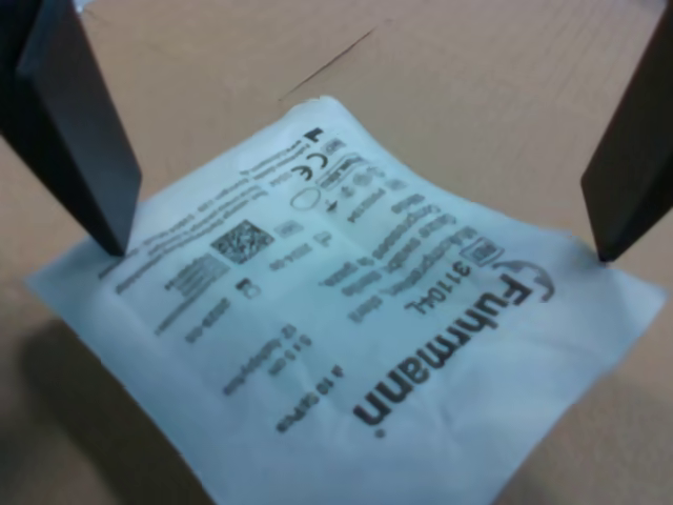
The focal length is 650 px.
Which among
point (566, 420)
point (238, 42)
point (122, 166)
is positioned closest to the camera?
point (122, 166)

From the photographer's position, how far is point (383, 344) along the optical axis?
0.101 m

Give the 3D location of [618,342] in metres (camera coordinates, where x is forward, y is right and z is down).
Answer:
(0.103, 0.044, 0.014)

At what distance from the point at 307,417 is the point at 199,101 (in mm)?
120

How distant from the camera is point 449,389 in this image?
98 millimetres

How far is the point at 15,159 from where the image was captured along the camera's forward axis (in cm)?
15.5

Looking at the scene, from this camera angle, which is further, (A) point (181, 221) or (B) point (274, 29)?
(B) point (274, 29)

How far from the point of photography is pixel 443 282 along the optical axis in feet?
0.361

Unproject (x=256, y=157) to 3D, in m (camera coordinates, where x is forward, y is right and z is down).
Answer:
(0.127, -0.016, -0.018)

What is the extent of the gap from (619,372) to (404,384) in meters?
0.077

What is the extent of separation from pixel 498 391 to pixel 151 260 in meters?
0.060

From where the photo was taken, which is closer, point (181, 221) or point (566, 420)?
point (181, 221)

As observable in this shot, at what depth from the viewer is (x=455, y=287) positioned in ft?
0.359

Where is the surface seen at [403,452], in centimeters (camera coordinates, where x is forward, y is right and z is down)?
(9.1, 0.9, 2.8)

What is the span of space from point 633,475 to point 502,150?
0.106m

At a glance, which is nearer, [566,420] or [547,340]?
[547,340]

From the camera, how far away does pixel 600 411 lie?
14.2 cm

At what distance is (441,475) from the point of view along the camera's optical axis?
90mm

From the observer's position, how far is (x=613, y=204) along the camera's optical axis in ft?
0.356

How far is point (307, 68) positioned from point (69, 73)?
0.423 ft

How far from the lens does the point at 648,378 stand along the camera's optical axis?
0.498ft

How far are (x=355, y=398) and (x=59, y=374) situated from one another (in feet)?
0.194

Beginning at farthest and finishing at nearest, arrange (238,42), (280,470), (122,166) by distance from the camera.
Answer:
(238,42)
(122,166)
(280,470)
